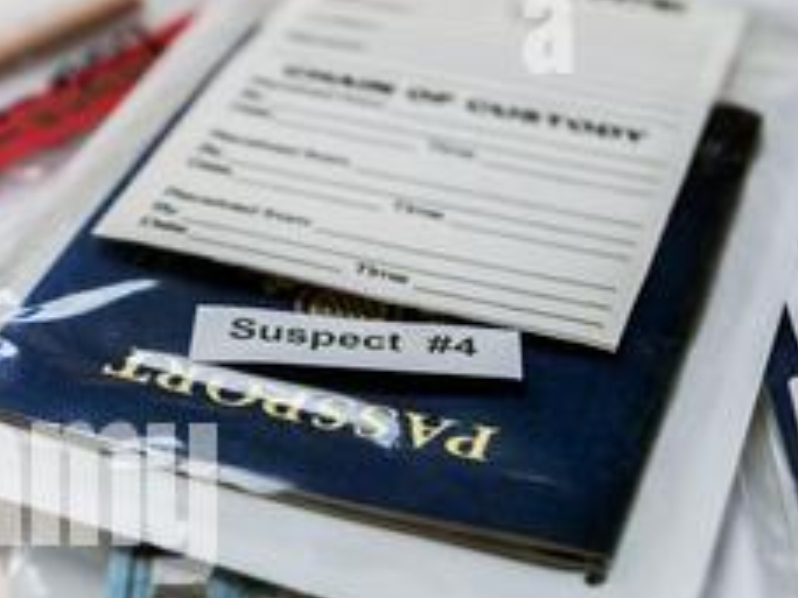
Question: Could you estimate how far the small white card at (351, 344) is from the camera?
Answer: approximately 341 millimetres

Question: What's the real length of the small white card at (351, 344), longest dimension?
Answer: approximately 44 millimetres

